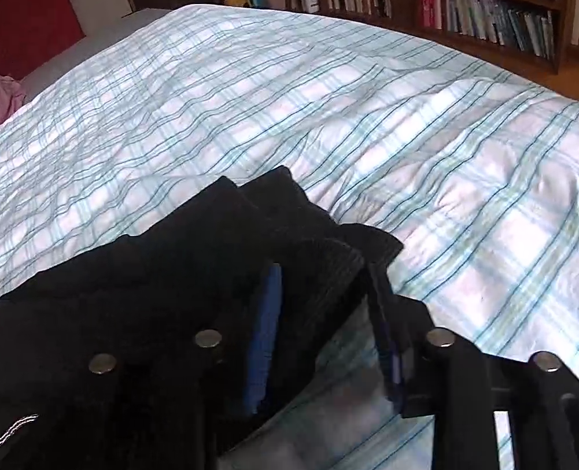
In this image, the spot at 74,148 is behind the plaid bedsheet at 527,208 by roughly 22.1 cm.
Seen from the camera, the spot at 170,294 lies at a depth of 15.0 cm.
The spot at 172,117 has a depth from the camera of 31.5 cm.
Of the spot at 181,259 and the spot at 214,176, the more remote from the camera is the spot at 214,176.
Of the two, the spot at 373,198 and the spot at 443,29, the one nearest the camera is the spot at 373,198.
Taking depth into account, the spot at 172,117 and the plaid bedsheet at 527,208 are 30.2 cm apart.
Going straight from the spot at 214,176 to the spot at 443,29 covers 190.2 cm.
